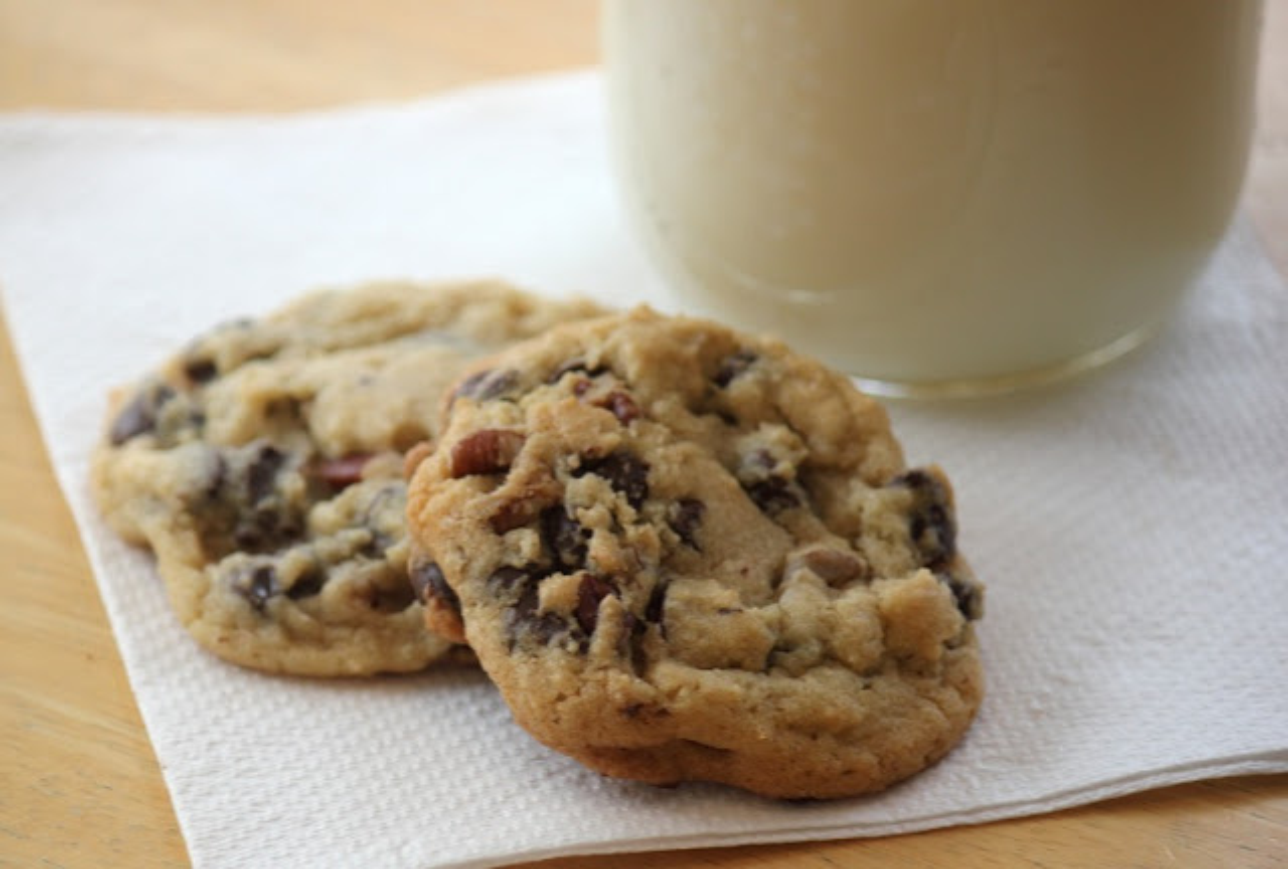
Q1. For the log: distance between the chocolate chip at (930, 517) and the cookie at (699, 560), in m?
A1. 0.031 meters

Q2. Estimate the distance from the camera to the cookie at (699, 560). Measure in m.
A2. 0.299 meters

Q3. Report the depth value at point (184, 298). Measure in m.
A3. 0.391 meters

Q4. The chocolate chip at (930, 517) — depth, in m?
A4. 0.310 meters

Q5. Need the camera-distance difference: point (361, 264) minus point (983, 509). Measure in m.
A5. 0.061 meters

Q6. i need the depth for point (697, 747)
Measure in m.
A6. 0.290 meters

